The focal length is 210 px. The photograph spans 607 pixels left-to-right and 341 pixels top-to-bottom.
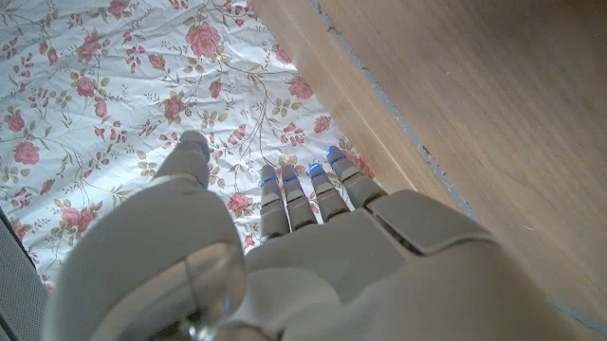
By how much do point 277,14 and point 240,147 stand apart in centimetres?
26.3

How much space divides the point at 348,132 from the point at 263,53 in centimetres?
28.2

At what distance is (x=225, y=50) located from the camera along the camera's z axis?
0.535 metres

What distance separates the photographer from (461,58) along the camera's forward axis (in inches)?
5.44

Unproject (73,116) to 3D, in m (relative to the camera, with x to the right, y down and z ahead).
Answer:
(-0.585, -0.140, 0.552)

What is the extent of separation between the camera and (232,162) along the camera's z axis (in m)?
0.514

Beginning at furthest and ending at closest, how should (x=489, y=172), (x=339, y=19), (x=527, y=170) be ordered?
(x=339, y=19), (x=489, y=172), (x=527, y=170)

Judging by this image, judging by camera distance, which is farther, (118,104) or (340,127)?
(118,104)

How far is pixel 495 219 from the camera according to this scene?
0.692 ft

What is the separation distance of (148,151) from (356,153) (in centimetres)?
51.2

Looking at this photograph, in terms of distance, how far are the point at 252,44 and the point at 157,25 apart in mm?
253

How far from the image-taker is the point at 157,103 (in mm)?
552

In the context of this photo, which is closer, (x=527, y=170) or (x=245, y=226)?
(x=527, y=170)

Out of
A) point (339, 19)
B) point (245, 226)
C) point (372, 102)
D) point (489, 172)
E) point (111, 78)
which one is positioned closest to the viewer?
point (489, 172)

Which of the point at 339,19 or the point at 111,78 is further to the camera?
the point at 111,78

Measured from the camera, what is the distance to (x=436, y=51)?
0.496 feet

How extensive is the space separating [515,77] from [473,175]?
0.105 meters

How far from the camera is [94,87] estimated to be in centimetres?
54.7

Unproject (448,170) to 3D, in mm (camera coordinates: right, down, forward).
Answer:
(161, -5, 228)

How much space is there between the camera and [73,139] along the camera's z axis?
559 mm

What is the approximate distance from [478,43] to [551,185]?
9.9 cm

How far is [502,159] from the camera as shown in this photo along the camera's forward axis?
16.0cm

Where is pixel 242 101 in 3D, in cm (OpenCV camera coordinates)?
(-13.7, -16.5, 51.7)
